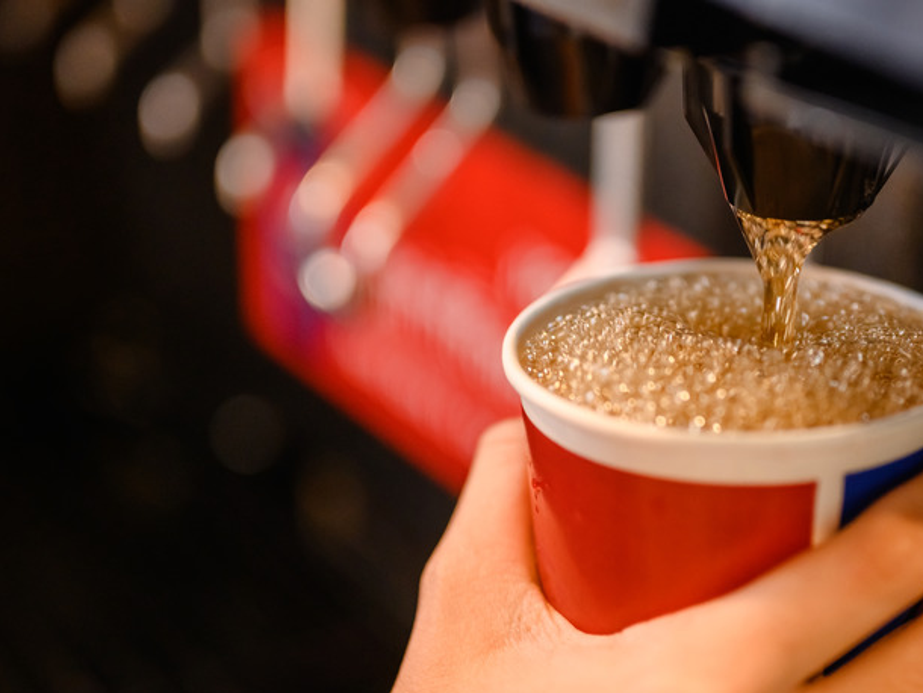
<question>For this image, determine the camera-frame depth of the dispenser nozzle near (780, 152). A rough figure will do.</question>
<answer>Approximately 14 inches</answer>
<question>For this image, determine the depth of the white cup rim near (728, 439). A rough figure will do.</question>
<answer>Approximately 13 inches</answer>
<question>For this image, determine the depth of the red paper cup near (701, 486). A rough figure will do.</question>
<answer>Approximately 14 inches</answer>
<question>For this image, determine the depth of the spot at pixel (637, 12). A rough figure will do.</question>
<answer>Approximately 14 inches</answer>
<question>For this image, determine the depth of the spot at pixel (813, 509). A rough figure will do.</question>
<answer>Approximately 14 inches</answer>
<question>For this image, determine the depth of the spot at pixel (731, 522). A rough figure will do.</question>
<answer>Approximately 14 inches</answer>
